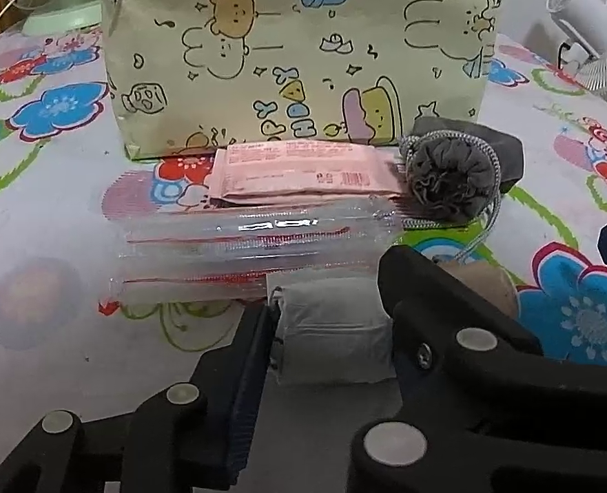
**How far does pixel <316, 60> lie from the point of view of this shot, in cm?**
Roughly 18.3cm.

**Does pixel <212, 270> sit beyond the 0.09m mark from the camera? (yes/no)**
Yes.

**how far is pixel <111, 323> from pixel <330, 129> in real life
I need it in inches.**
Roughly 5.5in.

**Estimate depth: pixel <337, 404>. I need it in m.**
Roughly 0.124m.

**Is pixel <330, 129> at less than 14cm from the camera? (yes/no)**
No.

